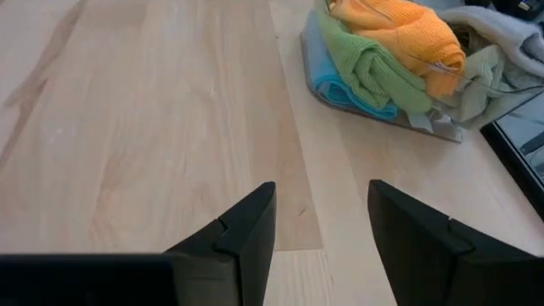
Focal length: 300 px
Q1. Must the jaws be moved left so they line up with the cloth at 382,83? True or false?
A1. False.

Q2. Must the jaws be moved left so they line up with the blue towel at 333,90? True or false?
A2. False.

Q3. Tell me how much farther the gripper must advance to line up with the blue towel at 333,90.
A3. 20 cm.

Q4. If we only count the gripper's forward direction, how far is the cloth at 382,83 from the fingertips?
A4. 19 cm.

